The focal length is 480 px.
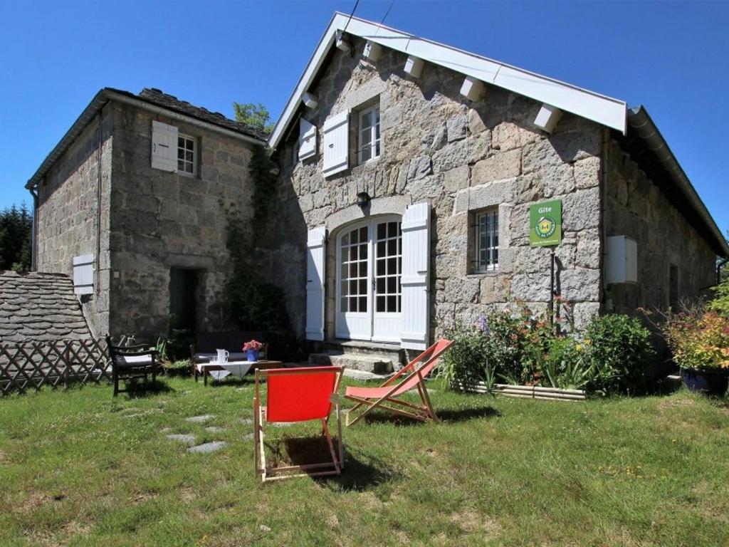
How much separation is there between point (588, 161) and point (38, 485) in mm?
6041

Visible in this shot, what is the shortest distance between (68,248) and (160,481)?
8.40 m

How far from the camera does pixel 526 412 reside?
4652mm

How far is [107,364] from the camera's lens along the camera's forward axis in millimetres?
7227

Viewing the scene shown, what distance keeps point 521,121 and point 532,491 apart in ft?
16.1

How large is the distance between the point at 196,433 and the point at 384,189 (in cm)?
501

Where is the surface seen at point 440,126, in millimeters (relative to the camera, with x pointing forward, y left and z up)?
(7293, -1154, 2238)

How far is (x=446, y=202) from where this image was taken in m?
7.14

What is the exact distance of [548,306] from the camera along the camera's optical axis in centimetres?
593

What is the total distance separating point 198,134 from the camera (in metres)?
9.47

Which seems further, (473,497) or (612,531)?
(473,497)

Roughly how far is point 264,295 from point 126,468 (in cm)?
640

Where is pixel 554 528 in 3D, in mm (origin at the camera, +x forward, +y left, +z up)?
(2488, -989, -1322)

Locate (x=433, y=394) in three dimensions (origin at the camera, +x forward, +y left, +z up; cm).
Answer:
(573, -82, -144)

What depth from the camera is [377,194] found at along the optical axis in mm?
8086

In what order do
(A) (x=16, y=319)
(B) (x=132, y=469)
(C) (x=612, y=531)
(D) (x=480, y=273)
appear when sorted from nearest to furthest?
(C) (x=612, y=531) → (B) (x=132, y=469) → (D) (x=480, y=273) → (A) (x=16, y=319)

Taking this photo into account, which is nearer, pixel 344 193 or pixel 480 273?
pixel 480 273

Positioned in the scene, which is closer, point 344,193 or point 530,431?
point 530,431

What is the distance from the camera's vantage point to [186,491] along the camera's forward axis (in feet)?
10.1

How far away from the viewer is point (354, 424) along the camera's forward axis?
4.42 meters

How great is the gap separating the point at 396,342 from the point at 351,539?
17.7ft

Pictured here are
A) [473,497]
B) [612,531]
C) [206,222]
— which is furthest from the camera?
[206,222]

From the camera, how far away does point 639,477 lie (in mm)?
3061
